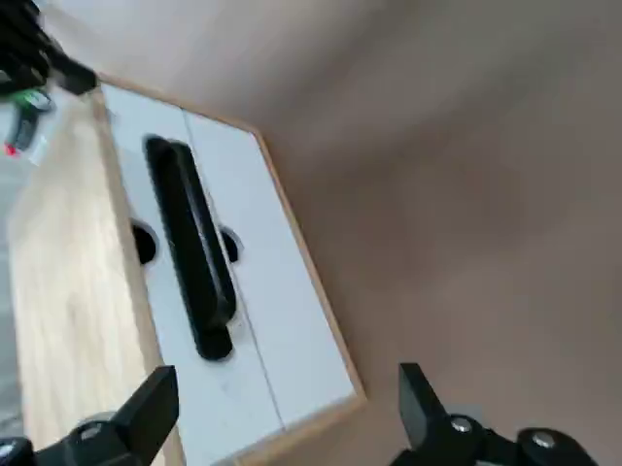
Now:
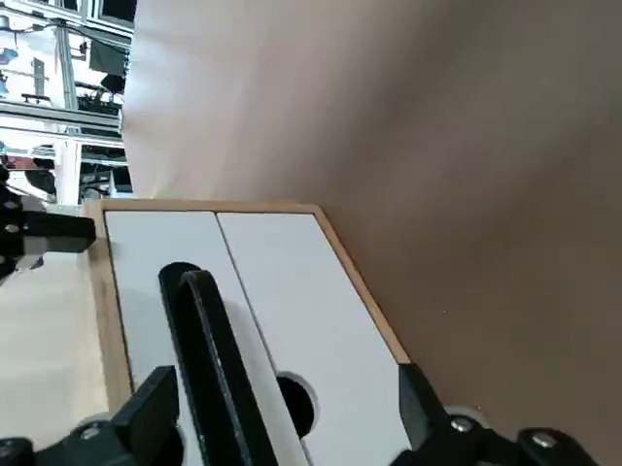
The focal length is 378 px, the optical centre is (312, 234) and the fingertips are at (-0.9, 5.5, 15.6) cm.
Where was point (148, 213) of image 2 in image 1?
[136, 95]
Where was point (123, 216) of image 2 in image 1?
[119, 94]
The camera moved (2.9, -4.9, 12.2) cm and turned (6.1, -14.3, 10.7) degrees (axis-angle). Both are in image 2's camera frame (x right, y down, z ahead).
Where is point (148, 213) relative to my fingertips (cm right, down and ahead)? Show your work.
Same point in image 1: (136, 95)
Lens distortion: small
With the camera's turn undone = (136, 95) rotated by (-6.1, 14.3, -10.7) degrees = (227, 171)
Parallax in x = 227 − 148 = 79 px
Pixels from centre = 227 − 312 = -85 px
Depth = (focal length × move right − pixels from centre × move ahead) / parallax = (378 × 2.9 − (-85) × 12.2) / 79 = (1096.2 − (-1037)) / 79 = 2133.2 / 79 = 27.0 cm
Right of the camera ≈ -11.9 cm
Down from the camera ≈ -1.6 cm
Offset = (right, down, depth) − fingertips = (-11.9, -1.6, 27.0) − (-0.9, 5.5, 15.6) = (-11.0, -7.1, 11.4) cm
Between the fingers? no
